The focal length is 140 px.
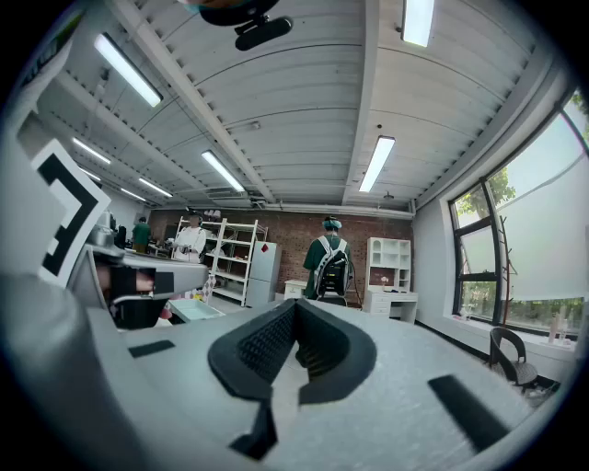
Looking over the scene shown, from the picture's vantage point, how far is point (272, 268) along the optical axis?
296.9cm

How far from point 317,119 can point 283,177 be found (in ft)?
5.131

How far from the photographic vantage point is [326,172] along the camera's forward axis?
8.540 ft

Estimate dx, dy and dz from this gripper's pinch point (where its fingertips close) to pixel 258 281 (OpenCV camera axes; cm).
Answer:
(-82.5, 105.9, 282.6)

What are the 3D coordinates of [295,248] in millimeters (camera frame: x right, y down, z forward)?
(8, 436, 3573)

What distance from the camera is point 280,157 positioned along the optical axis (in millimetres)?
2377

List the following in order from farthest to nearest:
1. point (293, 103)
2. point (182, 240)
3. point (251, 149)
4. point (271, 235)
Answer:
point (271, 235) → point (251, 149) → point (182, 240) → point (293, 103)

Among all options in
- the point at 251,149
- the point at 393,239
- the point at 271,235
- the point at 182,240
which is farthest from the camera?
the point at 271,235

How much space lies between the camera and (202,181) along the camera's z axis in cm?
344.9

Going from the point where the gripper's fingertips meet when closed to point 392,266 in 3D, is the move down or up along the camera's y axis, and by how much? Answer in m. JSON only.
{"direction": "down", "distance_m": 0.737}

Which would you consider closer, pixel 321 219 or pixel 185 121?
pixel 185 121

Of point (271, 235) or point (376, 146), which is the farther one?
point (271, 235)

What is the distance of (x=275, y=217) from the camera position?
3921 mm

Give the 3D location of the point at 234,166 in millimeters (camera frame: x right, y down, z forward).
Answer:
(-1334, -1438, 2713)

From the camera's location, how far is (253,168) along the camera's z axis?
2740mm

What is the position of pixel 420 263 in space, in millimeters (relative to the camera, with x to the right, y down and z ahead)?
(2949, 748, 2596)

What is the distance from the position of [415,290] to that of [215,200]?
6.007 metres

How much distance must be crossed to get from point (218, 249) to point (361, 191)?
3807 millimetres

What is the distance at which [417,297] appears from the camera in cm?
225.6

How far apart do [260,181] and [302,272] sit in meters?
2.437

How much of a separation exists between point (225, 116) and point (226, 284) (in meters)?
3.988

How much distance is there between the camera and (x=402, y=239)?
3.059 metres

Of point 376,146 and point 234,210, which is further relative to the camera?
point 234,210

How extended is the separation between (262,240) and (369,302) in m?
3.033

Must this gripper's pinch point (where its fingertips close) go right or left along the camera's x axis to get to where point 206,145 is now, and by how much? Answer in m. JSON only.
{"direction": "left", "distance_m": 1.679}

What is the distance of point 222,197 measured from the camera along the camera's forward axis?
371.3 cm

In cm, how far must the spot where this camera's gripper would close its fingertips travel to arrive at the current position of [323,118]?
211.1
